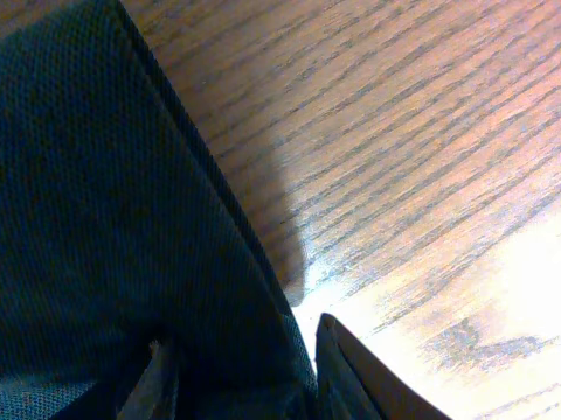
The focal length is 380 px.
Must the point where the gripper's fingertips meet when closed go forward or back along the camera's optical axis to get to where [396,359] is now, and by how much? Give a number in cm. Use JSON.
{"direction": "forward", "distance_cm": 3.1}

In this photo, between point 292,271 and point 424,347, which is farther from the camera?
point 424,347

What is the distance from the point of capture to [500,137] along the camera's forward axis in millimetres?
108

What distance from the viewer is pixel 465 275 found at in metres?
0.122

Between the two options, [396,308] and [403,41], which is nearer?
[403,41]

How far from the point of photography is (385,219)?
0.106 meters

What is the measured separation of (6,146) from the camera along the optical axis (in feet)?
0.223

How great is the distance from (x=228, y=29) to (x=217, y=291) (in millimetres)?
58

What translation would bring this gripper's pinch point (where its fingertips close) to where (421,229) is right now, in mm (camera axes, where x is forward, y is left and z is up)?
(16, -49, 29)

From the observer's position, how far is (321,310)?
10.9 cm

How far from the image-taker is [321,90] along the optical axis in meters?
0.088

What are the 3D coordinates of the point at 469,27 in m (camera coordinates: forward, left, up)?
(0.095, -0.045, 0.044)

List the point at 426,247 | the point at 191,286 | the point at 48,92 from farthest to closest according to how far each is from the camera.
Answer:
1. the point at 426,247
2. the point at 191,286
3. the point at 48,92

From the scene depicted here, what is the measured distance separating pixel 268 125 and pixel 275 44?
1.7 cm

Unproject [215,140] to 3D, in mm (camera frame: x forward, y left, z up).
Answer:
(84, 15, 16)

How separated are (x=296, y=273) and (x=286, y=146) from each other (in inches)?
1.36

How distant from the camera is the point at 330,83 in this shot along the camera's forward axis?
88mm

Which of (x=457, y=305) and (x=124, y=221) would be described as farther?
(x=457, y=305)

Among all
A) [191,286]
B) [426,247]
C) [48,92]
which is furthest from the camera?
[426,247]

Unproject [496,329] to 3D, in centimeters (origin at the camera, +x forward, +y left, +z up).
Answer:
(13.6, -7.3, -4.1)

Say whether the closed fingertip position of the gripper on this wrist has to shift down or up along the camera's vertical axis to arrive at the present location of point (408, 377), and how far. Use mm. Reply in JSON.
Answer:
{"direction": "down", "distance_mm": 21}

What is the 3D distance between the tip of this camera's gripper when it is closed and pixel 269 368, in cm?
1.0

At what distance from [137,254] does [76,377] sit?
3.7 centimetres

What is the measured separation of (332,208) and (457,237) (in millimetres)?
43

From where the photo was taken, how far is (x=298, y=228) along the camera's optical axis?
9.8 centimetres

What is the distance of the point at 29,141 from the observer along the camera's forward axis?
0.227 feet

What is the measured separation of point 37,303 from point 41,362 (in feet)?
0.052
